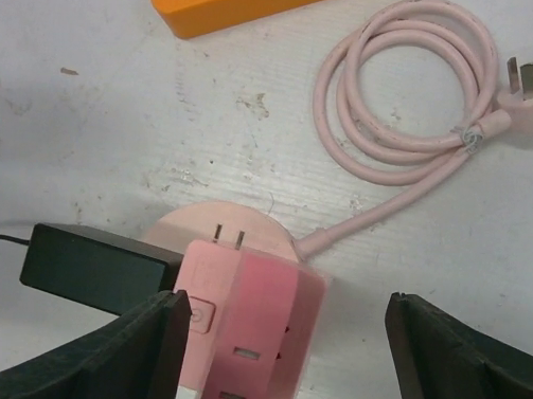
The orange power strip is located 19.0 cm from the end effector's fingertips.
